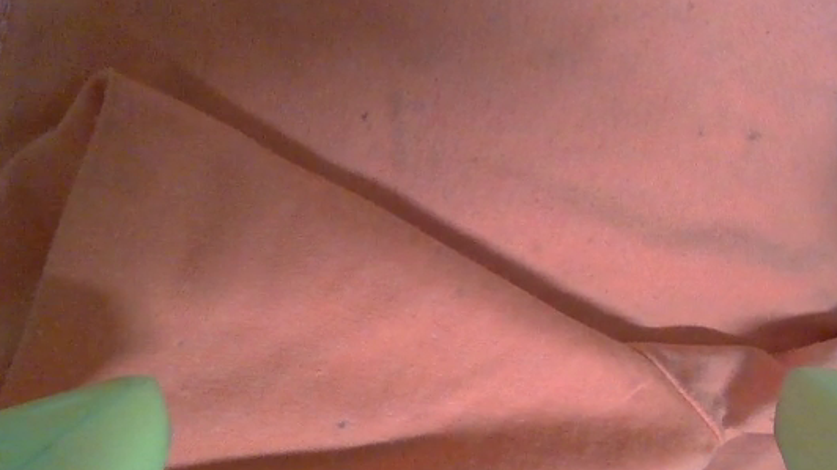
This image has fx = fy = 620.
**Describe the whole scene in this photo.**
A close-up view shows salmon-orange fabric filling the frame, with a folded layer whose edge runs diagonally from the upper left toward the lower right. The fold casts a dark shadow along its edge, and the cloth bunches up near the lower right. Two light green gripper fingertips poke in at the bottom corners.

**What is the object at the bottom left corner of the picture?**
It is a light green gripper finger with a rounded tip.

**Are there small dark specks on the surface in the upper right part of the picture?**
Yes, a few small specks.

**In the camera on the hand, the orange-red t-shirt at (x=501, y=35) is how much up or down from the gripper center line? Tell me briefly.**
4cm up relative to the gripper axis.

